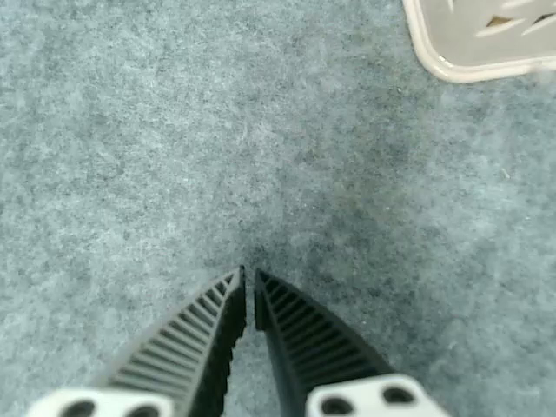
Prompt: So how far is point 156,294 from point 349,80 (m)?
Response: 0.121 m

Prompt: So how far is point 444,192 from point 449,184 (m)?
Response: 0.004 m

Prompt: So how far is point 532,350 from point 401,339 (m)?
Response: 0.055 m

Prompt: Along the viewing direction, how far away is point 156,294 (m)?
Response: 0.158 m

